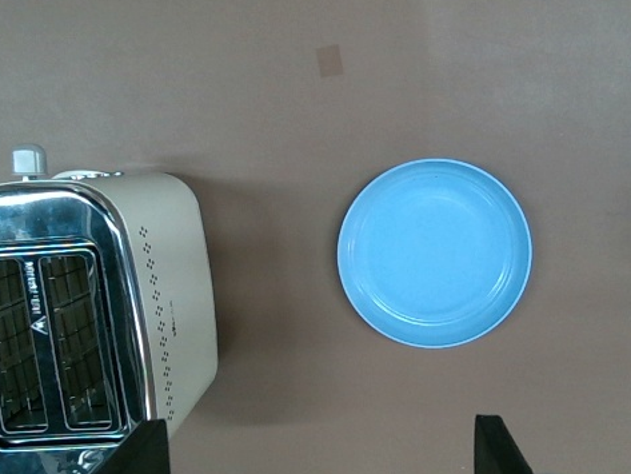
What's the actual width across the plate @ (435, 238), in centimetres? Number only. 19.9
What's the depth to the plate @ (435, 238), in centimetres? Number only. 54.2
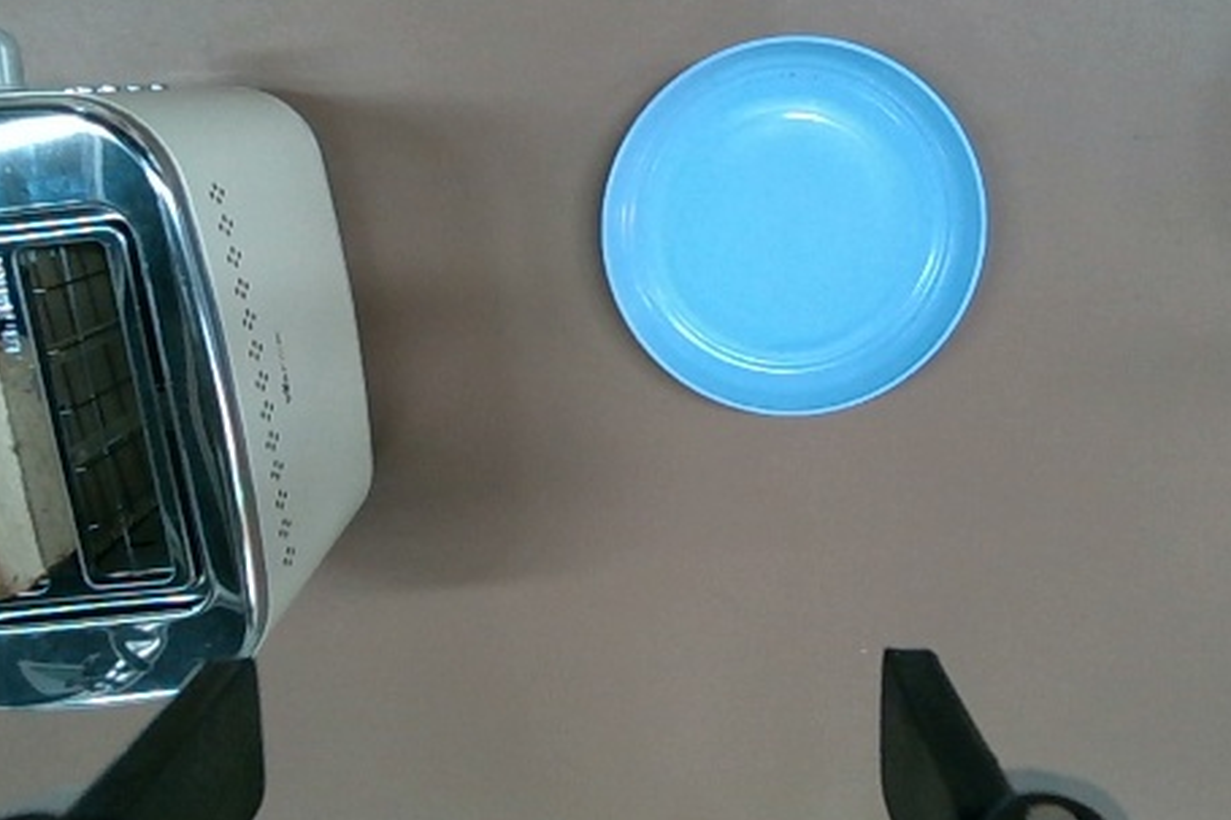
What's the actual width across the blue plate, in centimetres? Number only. 19.8
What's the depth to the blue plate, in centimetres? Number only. 55.2
